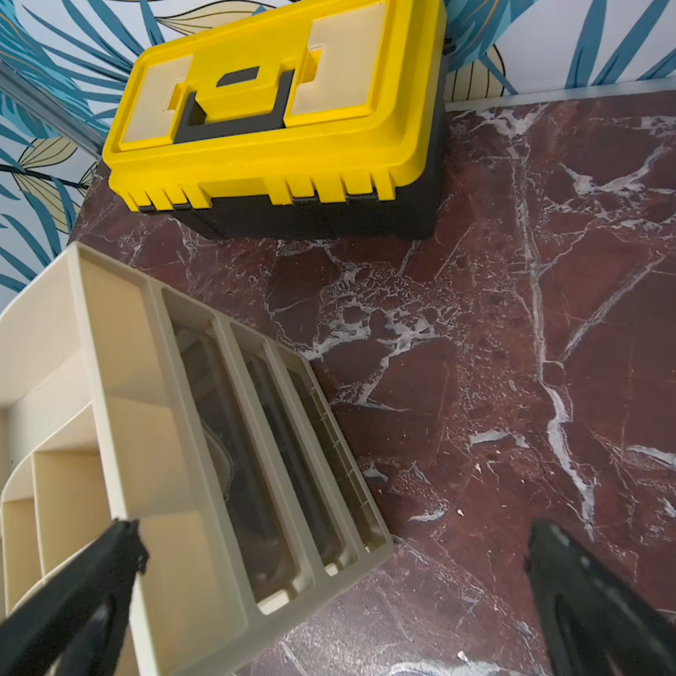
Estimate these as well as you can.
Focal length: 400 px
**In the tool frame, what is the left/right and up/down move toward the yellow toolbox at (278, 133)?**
Shift 46 millimeters to the left and 61 millimeters up.

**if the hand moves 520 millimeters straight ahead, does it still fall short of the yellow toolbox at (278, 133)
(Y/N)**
N

